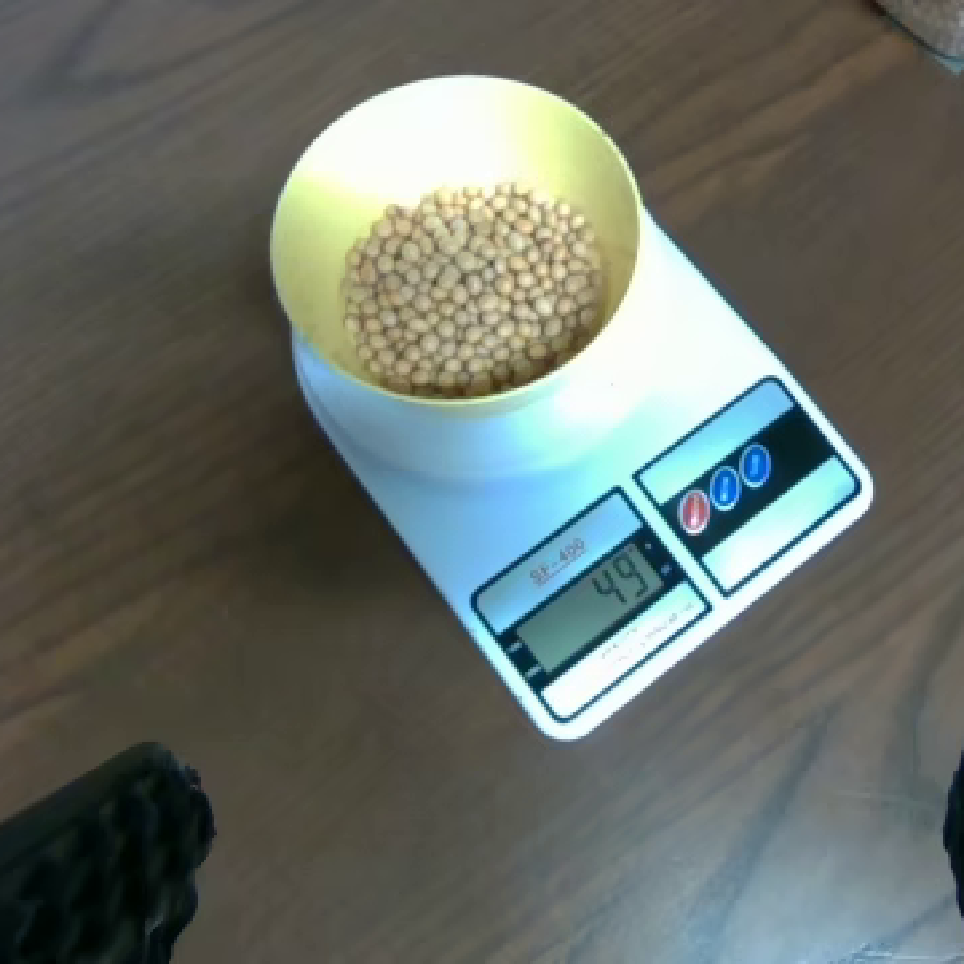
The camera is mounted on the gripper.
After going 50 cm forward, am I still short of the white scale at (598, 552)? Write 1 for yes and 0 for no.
0

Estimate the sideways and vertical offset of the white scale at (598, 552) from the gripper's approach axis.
right 0.8 cm; down 8.6 cm

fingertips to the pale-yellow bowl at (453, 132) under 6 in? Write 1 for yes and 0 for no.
0

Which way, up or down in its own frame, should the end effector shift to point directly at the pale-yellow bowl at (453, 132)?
up

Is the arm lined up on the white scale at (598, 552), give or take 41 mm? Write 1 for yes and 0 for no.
0

